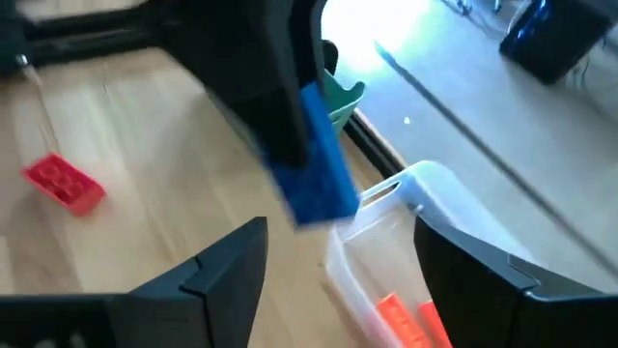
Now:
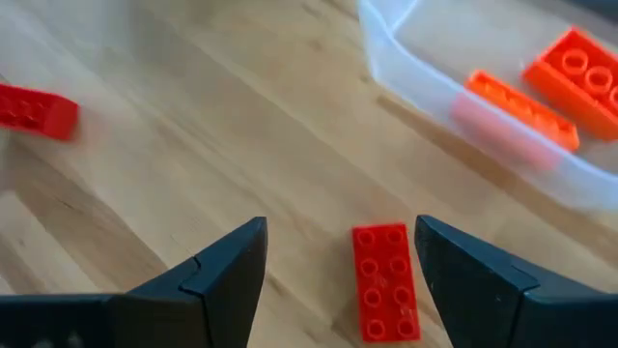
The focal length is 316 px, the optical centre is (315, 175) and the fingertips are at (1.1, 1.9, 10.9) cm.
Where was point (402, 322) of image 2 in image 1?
out of view
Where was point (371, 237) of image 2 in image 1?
out of view
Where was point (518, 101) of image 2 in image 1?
[409, 327]
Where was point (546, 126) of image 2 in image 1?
out of view
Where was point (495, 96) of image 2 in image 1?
[394, 318]
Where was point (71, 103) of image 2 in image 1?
[102, 193]
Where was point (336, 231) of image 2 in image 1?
out of view
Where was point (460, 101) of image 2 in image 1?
[371, 314]
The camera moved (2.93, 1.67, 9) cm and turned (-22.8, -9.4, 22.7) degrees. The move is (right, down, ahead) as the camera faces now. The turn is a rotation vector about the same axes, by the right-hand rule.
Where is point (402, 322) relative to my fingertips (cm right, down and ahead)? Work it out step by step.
In image 1: out of view, so can't triangulate
Depth by eye ≈ 17.0 cm
Right of the camera = (x − centre x) × depth ÷ focal length = (402 − 315) × 17.0 ÷ 316 = 4.7 cm
Down from the camera = (y − centre y) × depth ÷ focal length = (322 − 175) × 17.0 ÷ 316 = 7.9 cm
From the fingertips = (right, down, depth) − fingertips = (4.7, 7.9, 17.0) − (1.1, 1.9, 10.9) = (3.6, 6.0, 6.1) cm
Between the fingers? no
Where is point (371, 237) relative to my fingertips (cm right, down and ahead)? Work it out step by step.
In image 1: out of view, so can't triangulate
Depth by eye ≈ 18.3 cm
Right of the camera = (x − centre x) × depth ÷ focal length = (371 − 315) × 18.3 ÷ 316 = 3.2 cm
Down from the camera = (y − centre y) × depth ÷ focal length = (237 − 175) × 18.3 ÷ 316 = 3.6 cm
From the fingertips = (right, down, depth) − fingertips = (3.2, 3.6, 18.3) − (1.1, 1.9, 10.9) = (2.1, 1.7, 7.4) cm
Between the fingers? no
